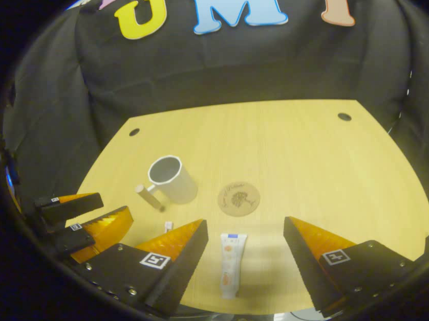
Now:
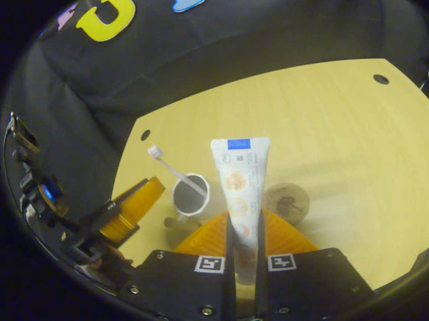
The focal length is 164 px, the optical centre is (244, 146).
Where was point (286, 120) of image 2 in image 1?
[254, 138]
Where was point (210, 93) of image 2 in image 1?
[198, 110]
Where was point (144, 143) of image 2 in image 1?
[131, 138]
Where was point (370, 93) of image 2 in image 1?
[331, 127]
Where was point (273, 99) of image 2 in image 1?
[248, 123]
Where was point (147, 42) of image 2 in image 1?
[163, 53]
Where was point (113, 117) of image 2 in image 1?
[107, 111]
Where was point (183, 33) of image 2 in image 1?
[193, 55]
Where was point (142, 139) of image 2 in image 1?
[130, 135]
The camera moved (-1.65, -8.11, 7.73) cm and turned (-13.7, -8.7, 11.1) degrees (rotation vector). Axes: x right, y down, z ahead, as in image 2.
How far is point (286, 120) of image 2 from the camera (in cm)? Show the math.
In image 1: (254, 138)
Lens distortion: too large to triangulate
Depth by eye ≈ 39.3 cm
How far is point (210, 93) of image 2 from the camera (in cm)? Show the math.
In image 1: (198, 110)
Lens distortion: too large to triangulate
Depth by eye ≈ 58.5 cm
